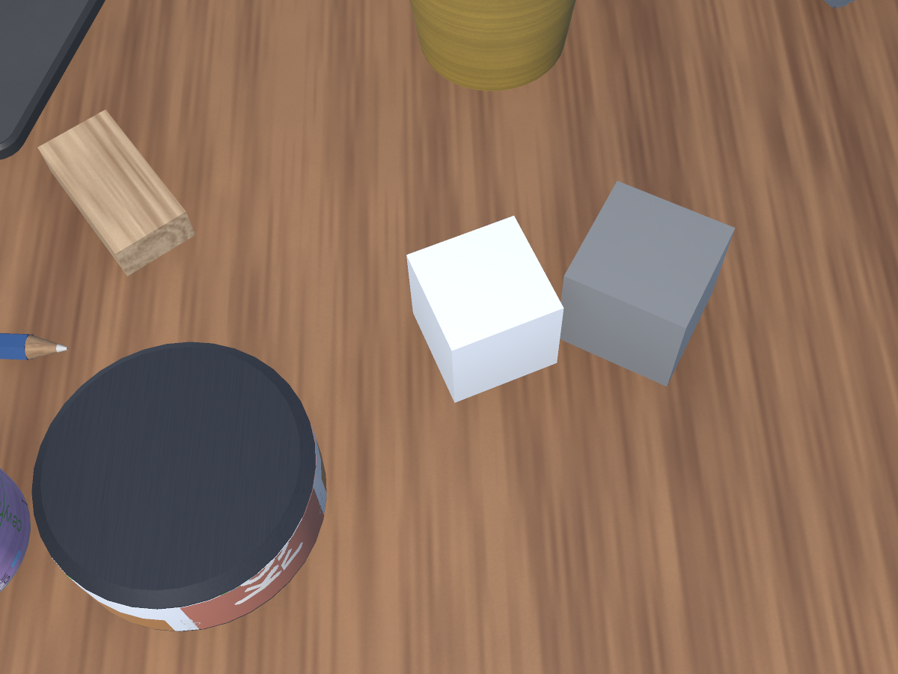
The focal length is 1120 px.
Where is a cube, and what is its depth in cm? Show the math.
Position in the image: (485, 308)
Endpoints: (459, 236), (514, 378)
Size in the image = √((514 − 459)² + (378 − 236)²) = 152 px
Real size ≈ 5.2 cm
Depth = focal length × real size / size in the image = 1120 × 5.2 / 152 = 38.3 cm
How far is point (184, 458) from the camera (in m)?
0.333
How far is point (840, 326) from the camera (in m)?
0.388
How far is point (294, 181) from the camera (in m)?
0.423
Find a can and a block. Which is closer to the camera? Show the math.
Can: at (181, 486), depth ≈ 32.9 cm
Block: at (117, 192), depth ≈ 40.5 cm
Compare the depths: 32.9 < 40.5
Answer: can
